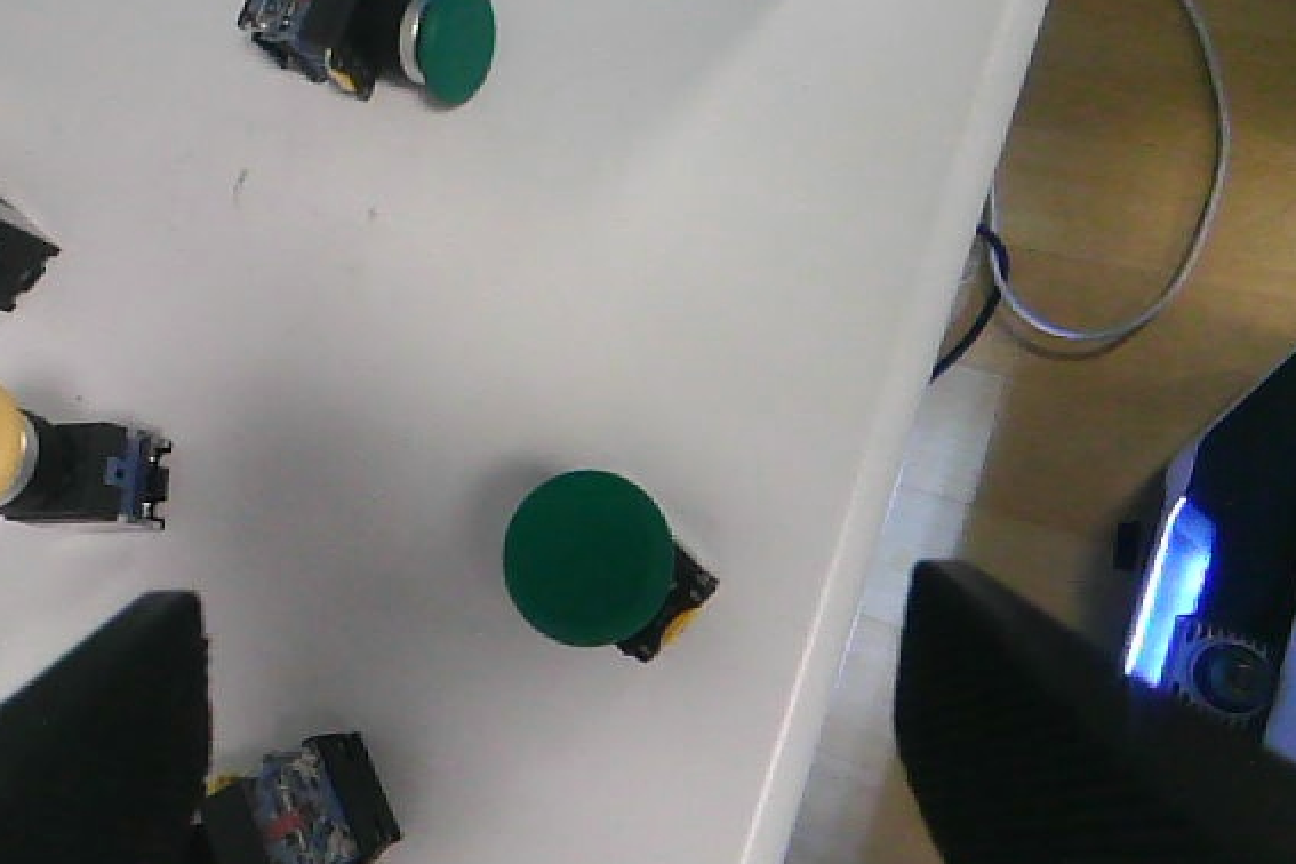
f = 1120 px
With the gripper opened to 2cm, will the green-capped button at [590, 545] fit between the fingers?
No.
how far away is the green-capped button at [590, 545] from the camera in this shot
The green-capped button at [590, 545] sits about 24.3cm away.
